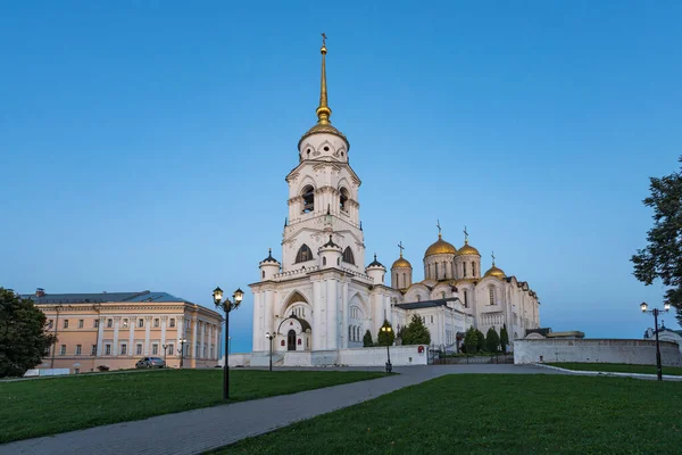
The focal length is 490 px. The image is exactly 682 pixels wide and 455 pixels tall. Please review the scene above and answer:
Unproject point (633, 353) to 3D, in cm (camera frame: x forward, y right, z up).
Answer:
(3550, 2101, -901)

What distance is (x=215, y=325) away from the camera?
7756 centimetres

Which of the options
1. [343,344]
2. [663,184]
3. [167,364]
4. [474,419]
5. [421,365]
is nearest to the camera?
[474,419]

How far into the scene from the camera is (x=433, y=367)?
3356 cm

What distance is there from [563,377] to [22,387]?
915 inches

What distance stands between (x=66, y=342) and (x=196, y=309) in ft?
52.9

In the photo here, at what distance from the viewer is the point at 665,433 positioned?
8.05 m

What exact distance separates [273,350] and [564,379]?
3457 cm

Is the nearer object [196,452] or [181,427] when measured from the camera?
[196,452]

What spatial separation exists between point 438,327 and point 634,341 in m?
25.2

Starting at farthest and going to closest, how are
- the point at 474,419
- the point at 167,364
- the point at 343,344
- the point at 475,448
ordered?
the point at 167,364, the point at 343,344, the point at 474,419, the point at 475,448

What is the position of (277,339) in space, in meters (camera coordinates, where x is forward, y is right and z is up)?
(50.41, -6.43, -11.41)

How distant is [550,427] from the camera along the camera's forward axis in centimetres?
890

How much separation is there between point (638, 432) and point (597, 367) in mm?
21882

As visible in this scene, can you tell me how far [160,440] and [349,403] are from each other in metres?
6.16

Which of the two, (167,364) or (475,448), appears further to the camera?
(167,364)

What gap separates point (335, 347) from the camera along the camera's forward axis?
45.7m

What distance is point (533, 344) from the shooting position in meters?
36.6

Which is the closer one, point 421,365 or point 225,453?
point 225,453

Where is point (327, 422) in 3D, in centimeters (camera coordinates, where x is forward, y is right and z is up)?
(1026, -27, -404)

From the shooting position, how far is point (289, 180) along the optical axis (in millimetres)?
59000

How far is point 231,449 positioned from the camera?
8133 millimetres

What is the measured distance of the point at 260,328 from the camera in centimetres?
5234
